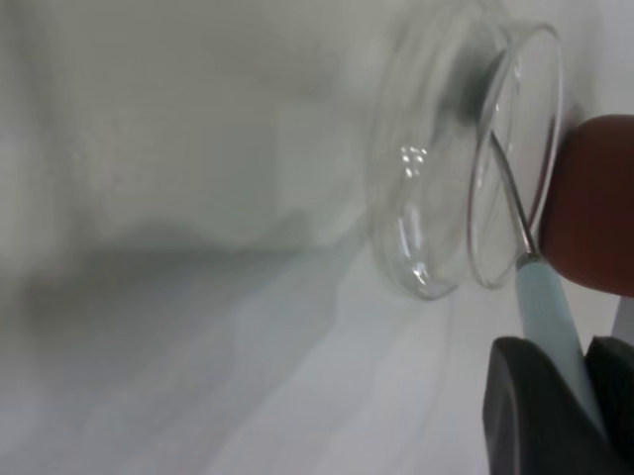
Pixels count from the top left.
Question: How far away from the viewer does the spot at (73, 193) sit? Answer in a sentence.
Answer: By my estimate, the spot at (73, 193) is 86mm from the camera.

Question: What is the distance between the spot at (135, 45) and the spot at (73, 193), measured point to point? Answer in a sentence.
Answer: The actual distance between the spot at (135, 45) and the spot at (73, 193) is close to 23mm.

Question: please estimate depth for the spot at (351, 258)
Answer in a sentence.
Answer: The distance between the lens and the spot at (351, 258) is 154mm.

Question: From this vantage point, how far off is the spot at (88, 359)? Answer in a sentence.
Answer: From the lens, the spot at (88, 359) is about 96mm away.

